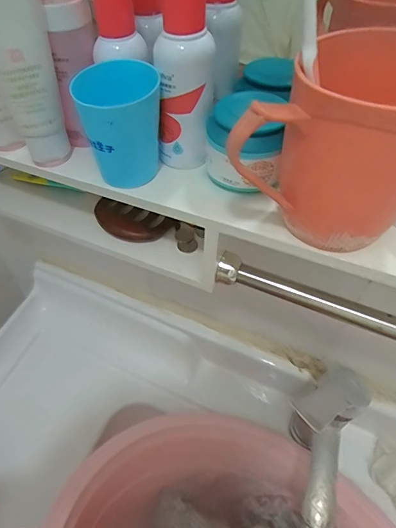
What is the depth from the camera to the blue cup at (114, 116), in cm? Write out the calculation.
Opposite edges: (115, 60), (114, 187)
Actual span across the line of sight ≈ 9.9 cm
Apparent span = √((115 − 114)² + (187 − 60)²) = 127 px
Focal length ≈ 370 px
Depth = focal length × actual span / apparent span = 370 × 9.9 / 127 = 28.8 cm
